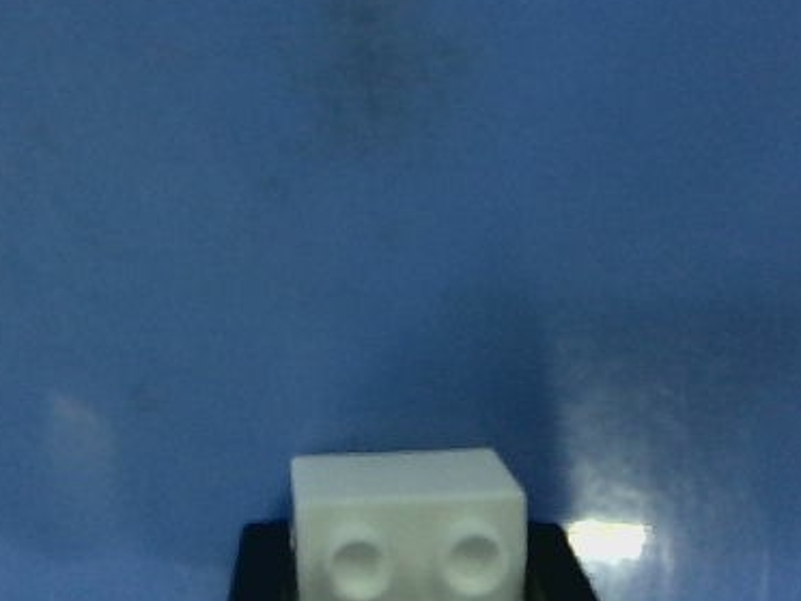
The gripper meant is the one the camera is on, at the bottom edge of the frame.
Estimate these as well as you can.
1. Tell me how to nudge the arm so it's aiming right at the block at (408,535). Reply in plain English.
Needs 0.2 centimeters to the left and 1.6 centimeters up to point at the block at (408,535).
